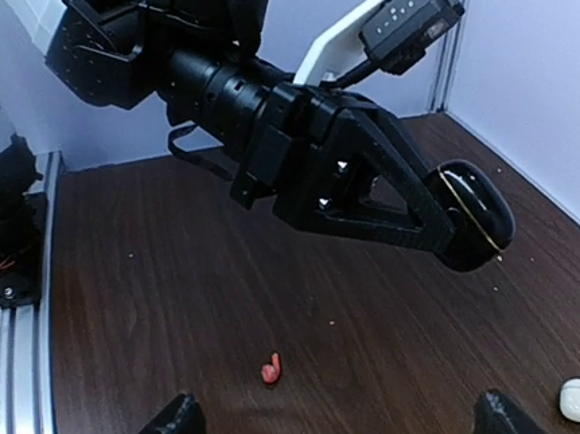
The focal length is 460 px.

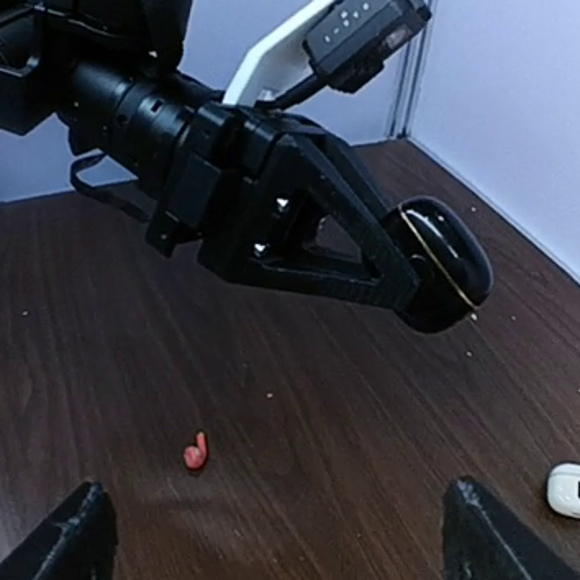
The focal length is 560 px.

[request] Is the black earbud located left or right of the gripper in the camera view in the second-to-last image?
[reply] right
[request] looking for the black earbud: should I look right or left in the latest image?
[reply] right
